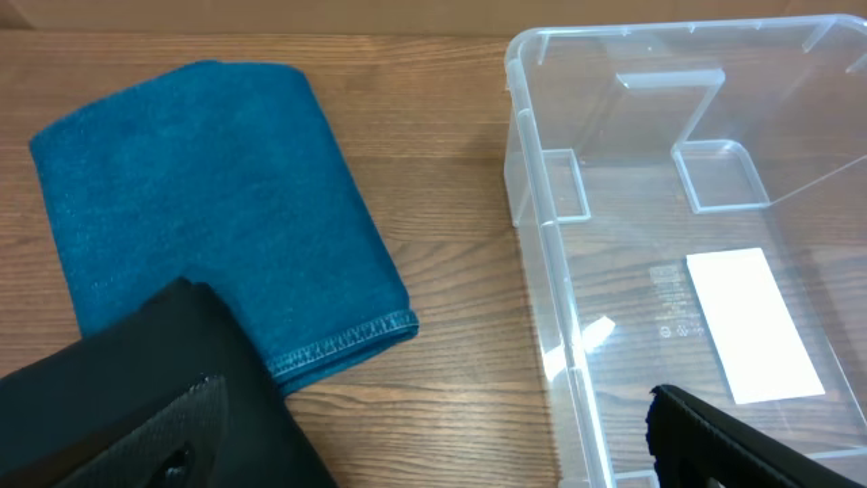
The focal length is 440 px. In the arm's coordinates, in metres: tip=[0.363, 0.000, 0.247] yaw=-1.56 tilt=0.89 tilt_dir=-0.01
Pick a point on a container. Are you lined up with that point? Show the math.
Container: pixel (687, 149)
Where the gripper would land if lowered vertically: (423, 434)
Gap right in the image ≈ 0.250 m
Gap up in the image ≈ 0.255 m
Image right, in the arm's axes = (cos(yaw), sin(yaw)) = (cos(-1.56), sin(-1.56)) = (0.011, -1.000)
Image up, in the arm's axes = (-sin(yaw), cos(yaw)) = (1.000, 0.011)
Move = gap right · image right + gap up · image up = 0.250 · (0.011, -1.000) + 0.255 · (1.000, 0.011) = (0.258, -0.247) m
Goal = tip + move = (0.363, 0.000) + (0.258, -0.247) = (0.621, -0.247) m
Length of the move = √(0.258² + (-0.247)²) = 0.357 m
Lined up (within 0.02 m)? 0.357 ≥ 0.02, so no
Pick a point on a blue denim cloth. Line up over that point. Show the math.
Blue denim cloth: pixel (199, 190)
Where the gripper would land if lowered vertically: (423, 434)
Gap right in the image ≈ -0.182 m
Gap up in the image ≈ 0.174 m
Image right, in the arm's axes = (cos(yaw), sin(yaw)) = (cos(-1.56), sin(-1.56)) = (0.011, -1.000)
Image up, in the arm's axes = (-sin(yaw), cos(yaw)) = (1.000, 0.011)
Move = gap right · image right + gap up · image up = -0.182 · (0.011, -1.000) + 0.174 · (1.000, 0.011) = (0.172, 0.184) m
Goal = tip + move = (0.363, 0.000) + (0.172, 0.184) = (0.535, 0.184) m
Length of the move = √(0.172² + 0.184²) = 0.252 m
Lined up already (within 0.02 m)? 0.252 ≥ 0.02, so no
